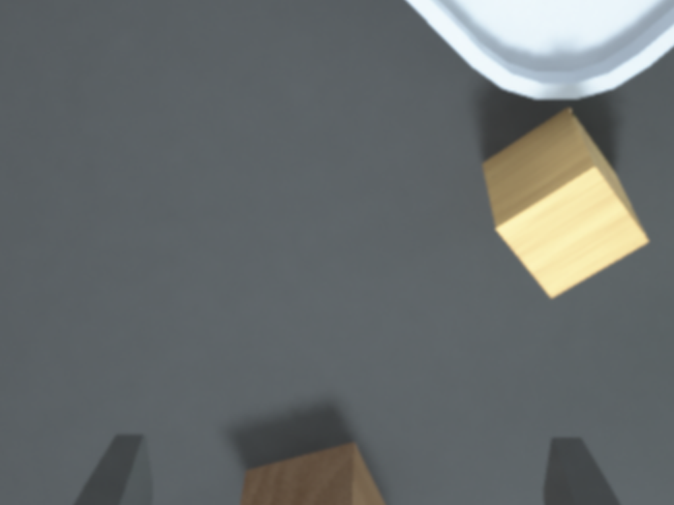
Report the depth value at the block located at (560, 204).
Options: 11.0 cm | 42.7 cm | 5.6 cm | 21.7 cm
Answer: 21.7 cm
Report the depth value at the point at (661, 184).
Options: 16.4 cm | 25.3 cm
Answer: 25.3 cm
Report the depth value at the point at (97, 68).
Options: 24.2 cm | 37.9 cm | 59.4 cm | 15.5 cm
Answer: 24.2 cm
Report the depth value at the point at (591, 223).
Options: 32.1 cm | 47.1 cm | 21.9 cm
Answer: 21.9 cm
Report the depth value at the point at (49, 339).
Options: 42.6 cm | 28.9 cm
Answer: 28.9 cm
